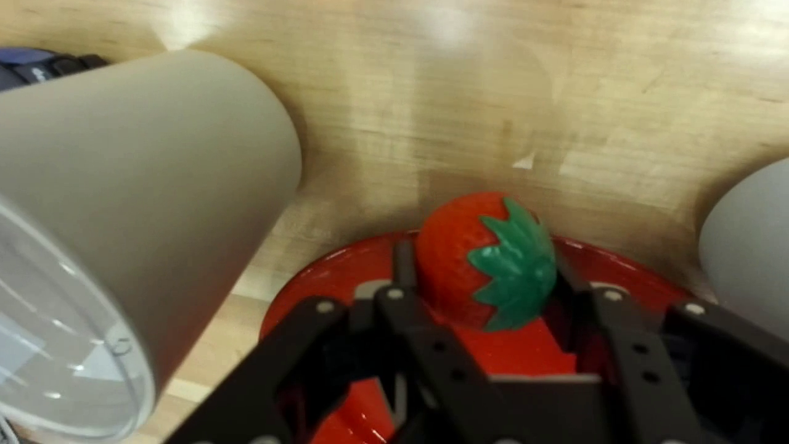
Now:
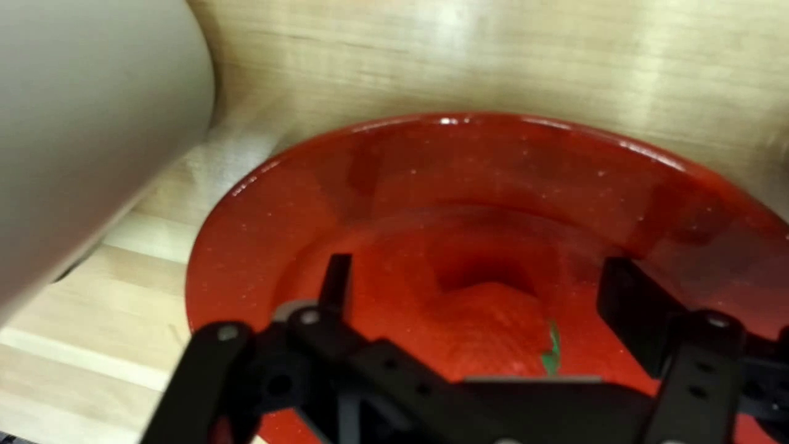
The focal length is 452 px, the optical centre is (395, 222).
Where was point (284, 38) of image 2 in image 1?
[356, 132]
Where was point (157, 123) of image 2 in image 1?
[272, 202]
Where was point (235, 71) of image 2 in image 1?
[317, 154]
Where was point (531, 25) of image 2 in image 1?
[544, 127]
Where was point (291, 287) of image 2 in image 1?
hidden
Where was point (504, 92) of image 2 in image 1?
[524, 171]
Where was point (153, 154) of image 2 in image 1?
[267, 224]
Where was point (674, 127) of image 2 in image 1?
[654, 197]
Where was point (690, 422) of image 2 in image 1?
on the gripper
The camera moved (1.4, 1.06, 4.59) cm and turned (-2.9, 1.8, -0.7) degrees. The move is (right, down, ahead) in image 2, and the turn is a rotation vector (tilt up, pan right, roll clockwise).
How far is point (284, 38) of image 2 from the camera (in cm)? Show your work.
Match in image 1: (356, 132)
Lens distortion: small
Corrected for the turn = (356, 132) rotated by (2.9, -1.8, 0.7) degrees = (342, 107)
Shift in y = 107 - 38 = 69 px
Pixels from centre = 107 - 222 = -115 px
Depth = (focal length * move down - pixels from centre * move ahead) / shift = (452 * 1.06 - (-115) * 4.59) / 69 = (479.12 - (-527.85)) / 69 = 1006.97 / 69 = 14.6 cm
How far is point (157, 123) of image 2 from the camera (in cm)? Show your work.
Match in image 1: (272, 202)
Lens distortion: small
Corrected for the turn = (272, 202) rotated by (2.9, -1.8, 0.7) degrees = (257, 177)
Shift in x = 257 - 157 = 100 px
Pixels from centre = 257 - 395 = -138 px
Depth = (focal length * move right - pixels from centre * move ahead) / shift = (452 * 1.4 - (-138) * 4.59) / 100 = (632.8 - (-633.42)) / 100 = 1266.22 / 100 = 12.7 cm
